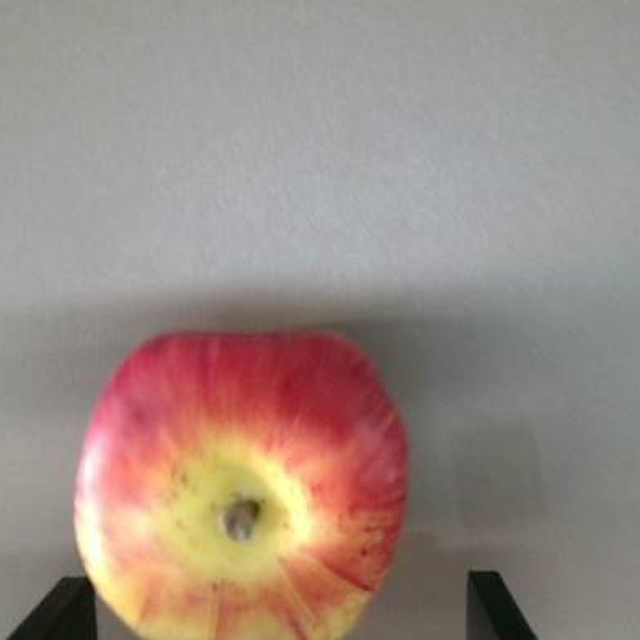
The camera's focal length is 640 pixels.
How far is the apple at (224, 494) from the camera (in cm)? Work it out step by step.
True size ≈ 6.2 cm
Edges: (75, 494), (405, 494)
Size in the image = 405 − 75 = 330 px
Distance from the camera = focal length × true size / size in the image = 640 × 6.2 / 330 = 12.0 cm
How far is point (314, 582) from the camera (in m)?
0.113
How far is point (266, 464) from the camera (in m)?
0.112
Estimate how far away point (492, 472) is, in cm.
17.2
